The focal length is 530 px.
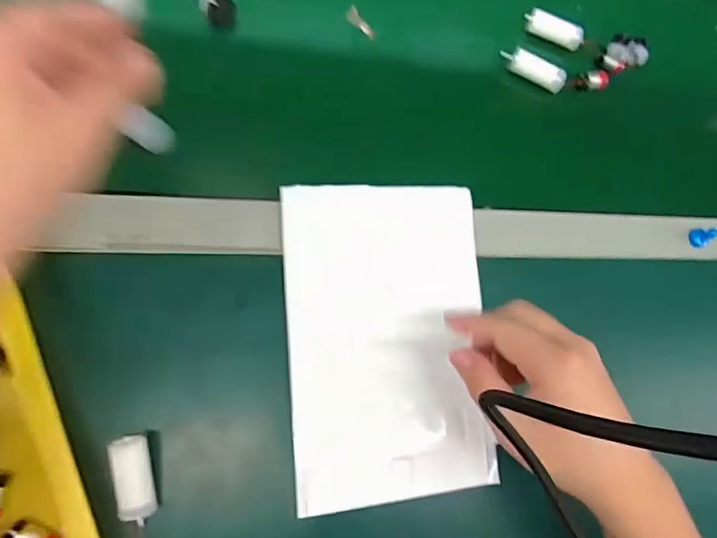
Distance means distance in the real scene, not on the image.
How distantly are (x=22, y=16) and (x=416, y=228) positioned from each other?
0.257 metres

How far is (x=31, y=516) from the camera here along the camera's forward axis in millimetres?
348

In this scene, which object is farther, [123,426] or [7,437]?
[123,426]

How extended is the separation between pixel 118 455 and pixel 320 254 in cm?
18.1

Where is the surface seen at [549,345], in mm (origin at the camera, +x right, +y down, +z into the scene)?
(113, 45, 292)

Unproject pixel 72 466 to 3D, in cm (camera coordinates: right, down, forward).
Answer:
(-16.5, 11.9, 34.0)

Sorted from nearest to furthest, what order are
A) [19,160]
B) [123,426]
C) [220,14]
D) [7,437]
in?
[19,160]
[7,437]
[123,426]
[220,14]

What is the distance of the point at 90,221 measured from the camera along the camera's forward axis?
39.2 centimetres

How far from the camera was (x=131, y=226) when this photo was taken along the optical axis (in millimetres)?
407

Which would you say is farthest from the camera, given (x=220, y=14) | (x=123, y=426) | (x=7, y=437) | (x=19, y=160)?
(x=220, y=14)

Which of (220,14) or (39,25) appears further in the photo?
(220,14)

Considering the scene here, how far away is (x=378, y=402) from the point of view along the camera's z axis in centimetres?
38.8

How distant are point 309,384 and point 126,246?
0.162 meters

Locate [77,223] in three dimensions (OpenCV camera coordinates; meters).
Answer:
(-0.182, -0.029, 0.388)

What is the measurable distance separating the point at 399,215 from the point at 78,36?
223 mm

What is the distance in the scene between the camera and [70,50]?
0.943 ft

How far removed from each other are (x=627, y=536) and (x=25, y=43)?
421mm

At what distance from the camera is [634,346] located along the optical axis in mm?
495

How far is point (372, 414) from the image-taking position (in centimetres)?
38.7

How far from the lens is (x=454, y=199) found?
0.425 metres

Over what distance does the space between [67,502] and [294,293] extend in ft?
0.597

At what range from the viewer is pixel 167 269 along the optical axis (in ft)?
1.440

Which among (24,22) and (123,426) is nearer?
(24,22)
